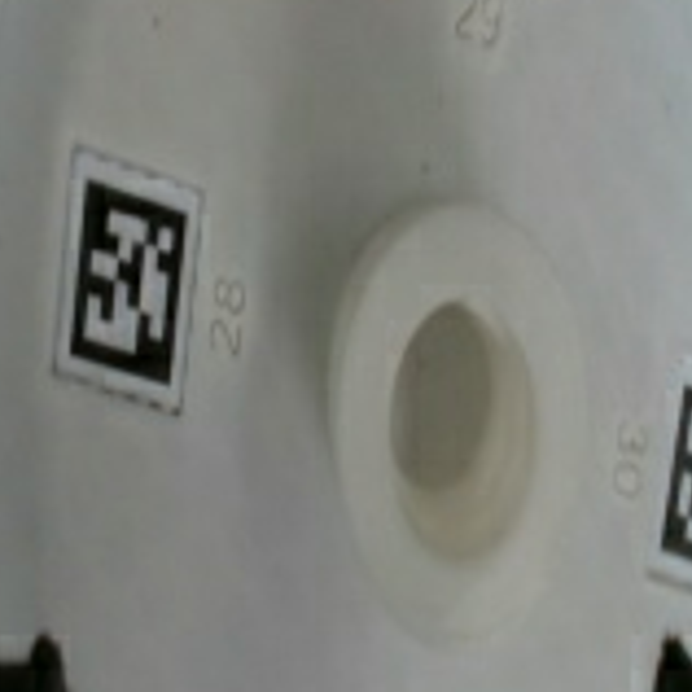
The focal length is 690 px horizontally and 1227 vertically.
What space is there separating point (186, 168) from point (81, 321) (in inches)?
1.08

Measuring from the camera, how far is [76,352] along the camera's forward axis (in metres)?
0.14

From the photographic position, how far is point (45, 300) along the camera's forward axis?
0.14m

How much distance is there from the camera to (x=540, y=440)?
0.391 ft

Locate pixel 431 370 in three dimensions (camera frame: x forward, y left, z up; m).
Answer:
(0.148, -0.018, -0.003)

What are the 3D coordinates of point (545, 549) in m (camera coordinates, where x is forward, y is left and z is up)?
(0.121, -0.034, -0.020)

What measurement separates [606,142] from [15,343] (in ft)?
0.40

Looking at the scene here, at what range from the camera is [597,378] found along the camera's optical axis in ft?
0.48

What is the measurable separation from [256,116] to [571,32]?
6.5cm

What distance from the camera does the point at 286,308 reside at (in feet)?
0.46

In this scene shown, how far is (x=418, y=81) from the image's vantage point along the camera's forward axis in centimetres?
14.0

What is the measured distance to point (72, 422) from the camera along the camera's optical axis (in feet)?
0.45

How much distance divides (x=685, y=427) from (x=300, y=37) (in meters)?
0.09

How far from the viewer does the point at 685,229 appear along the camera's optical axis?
0.485 ft

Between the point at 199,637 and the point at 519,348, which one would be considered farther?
the point at 199,637

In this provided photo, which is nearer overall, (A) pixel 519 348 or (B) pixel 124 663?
(A) pixel 519 348

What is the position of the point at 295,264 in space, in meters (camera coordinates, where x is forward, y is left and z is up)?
(0.140, 0.010, 0.009)

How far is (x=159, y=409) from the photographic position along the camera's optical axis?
0.14 m

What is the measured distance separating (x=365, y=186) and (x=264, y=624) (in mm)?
56

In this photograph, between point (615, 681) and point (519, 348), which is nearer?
point (519, 348)
